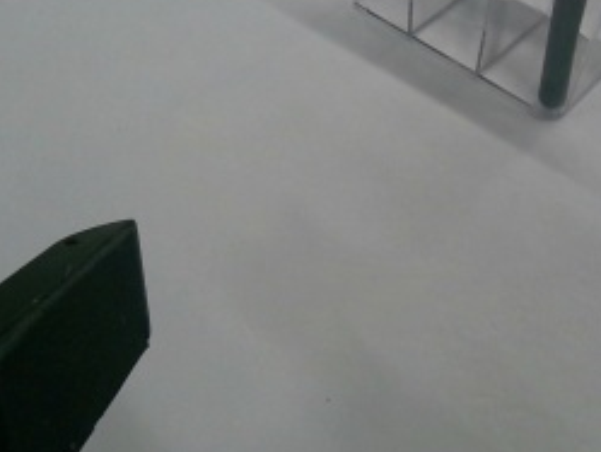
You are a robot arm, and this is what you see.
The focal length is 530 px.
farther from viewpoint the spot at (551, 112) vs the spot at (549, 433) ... the spot at (551, 112)
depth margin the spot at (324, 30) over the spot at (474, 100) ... 1.5 inches
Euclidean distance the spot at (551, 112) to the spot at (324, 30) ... 4.7 inches
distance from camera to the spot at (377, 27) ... 10.4 inches
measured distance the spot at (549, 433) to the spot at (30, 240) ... 8.2 inches
